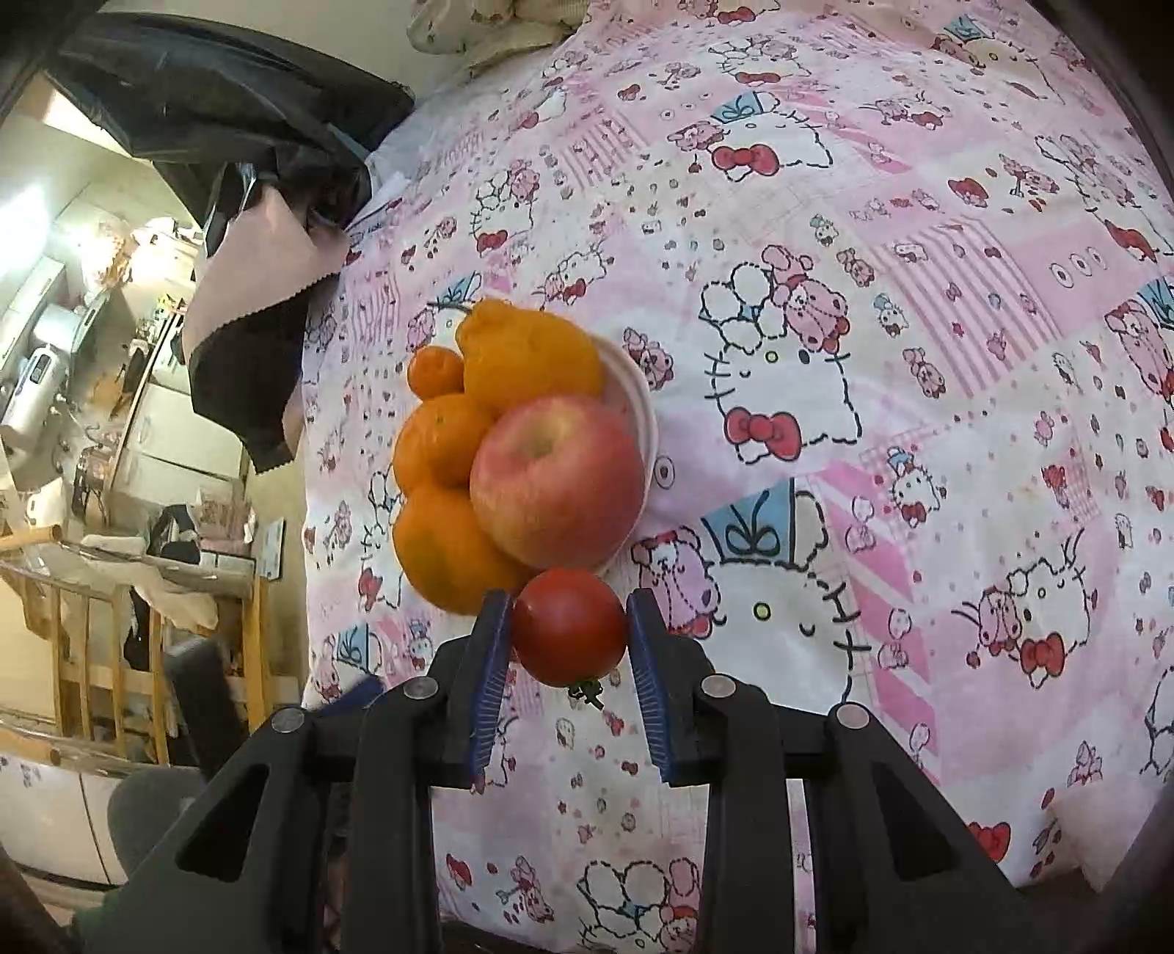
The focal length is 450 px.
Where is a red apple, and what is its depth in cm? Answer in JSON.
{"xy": [556, 485], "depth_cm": 18.3}
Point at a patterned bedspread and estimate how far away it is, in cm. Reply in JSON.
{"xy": [874, 243], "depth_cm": 19.0}
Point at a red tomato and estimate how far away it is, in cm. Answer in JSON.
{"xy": [569, 621], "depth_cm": 10.7}
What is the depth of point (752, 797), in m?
0.049
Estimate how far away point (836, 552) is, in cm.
18.1
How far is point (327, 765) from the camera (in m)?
0.061
